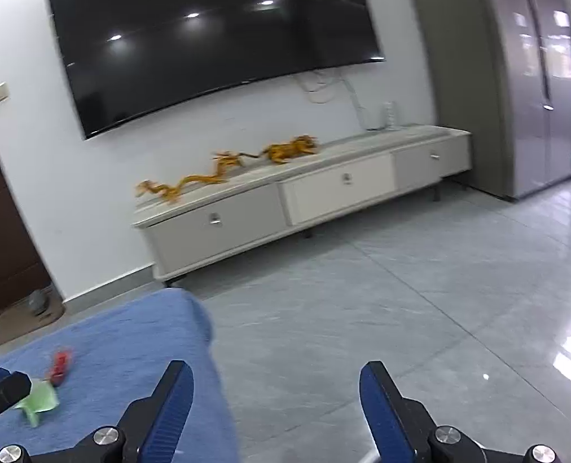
distance from the point at (x=527, y=118) to the wall TV near (x=214, y=23) is roughly 1.69m
The z-distance from the camera to the glossy grey tile floor near (x=479, y=316) is 1.01m.
Relative to the camera, the wall TV near (x=214, y=23) sits at a depth of 1.40m.
Of the green paper near (x=40, y=403) and the low TV cabinet near (x=299, y=203), the more remote from the camera is the low TV cabinet.
The glossy grey tile floor near (x=479, y=316) and the tall grey cabinet near (x=513, y=57) sit about 1.39m from each other.
From the low TV cabinet near (x=299, y=203) to the green paper near (x=40, y=403) it is 1.36m.
From where the picture was taken, the point at (x=5, y=218) is about 1.84m away.
